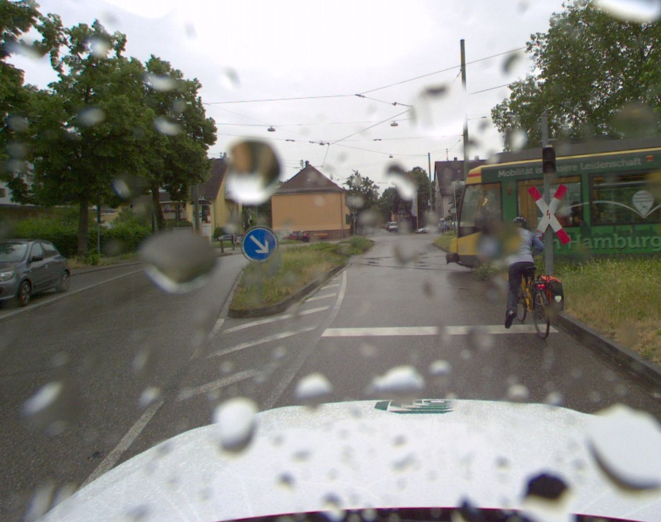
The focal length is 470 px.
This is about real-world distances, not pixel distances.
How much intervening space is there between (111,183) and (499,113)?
65.4 ft

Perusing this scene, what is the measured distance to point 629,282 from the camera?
644cm

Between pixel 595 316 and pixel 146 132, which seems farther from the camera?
pixel 146 132

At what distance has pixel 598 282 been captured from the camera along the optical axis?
7073 millimetres

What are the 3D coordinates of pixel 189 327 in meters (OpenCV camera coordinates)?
(-2.33, 1.09, 8.81)

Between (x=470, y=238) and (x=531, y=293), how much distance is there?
6.79 meters

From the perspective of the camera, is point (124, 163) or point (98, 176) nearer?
point (98, 176)

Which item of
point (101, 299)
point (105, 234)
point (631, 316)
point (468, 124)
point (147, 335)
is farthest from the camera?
point (105, 234)

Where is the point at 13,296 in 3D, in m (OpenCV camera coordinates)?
(-6.95, 0.72, 12.11)

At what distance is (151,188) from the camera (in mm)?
31637

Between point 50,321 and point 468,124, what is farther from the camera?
point 468,124

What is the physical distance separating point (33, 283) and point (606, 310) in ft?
40.9

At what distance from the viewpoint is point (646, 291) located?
6211mm

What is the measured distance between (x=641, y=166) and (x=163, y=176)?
94.9ft

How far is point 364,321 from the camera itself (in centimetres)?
905

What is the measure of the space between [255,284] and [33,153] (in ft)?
60.1

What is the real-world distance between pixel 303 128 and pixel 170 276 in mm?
3513

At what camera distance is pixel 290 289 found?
10.5m

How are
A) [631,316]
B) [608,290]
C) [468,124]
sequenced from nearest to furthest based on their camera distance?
[631,316] → [608,290] → [468,124]

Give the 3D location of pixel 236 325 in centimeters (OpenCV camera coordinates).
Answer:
(-157, 111, 899)

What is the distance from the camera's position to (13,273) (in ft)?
40.1

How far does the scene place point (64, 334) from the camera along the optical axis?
864 centimetres

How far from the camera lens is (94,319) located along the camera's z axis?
9.88 meters
